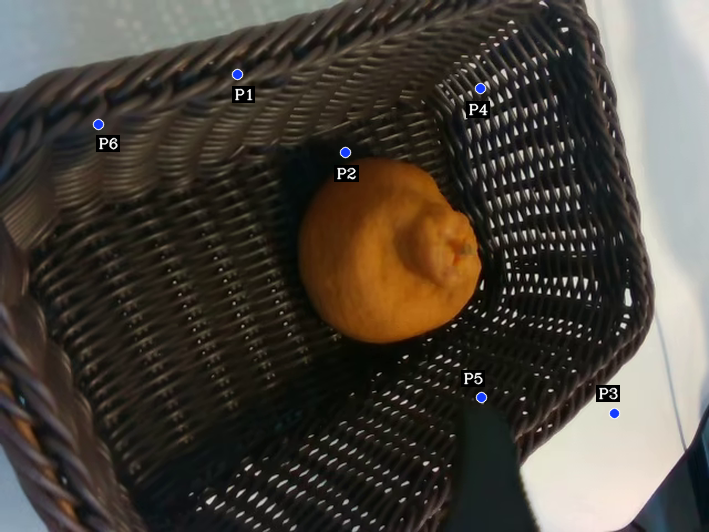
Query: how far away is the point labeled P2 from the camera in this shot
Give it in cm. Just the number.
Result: 20.7
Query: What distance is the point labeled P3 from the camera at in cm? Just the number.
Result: 46.5
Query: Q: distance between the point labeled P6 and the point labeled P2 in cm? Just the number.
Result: 9.8
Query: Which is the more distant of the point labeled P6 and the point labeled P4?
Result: point labeled P4
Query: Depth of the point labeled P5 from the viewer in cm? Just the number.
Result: 20.0
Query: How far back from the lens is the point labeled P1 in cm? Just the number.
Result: 13.3
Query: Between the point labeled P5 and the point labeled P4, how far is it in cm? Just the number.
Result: 11.4
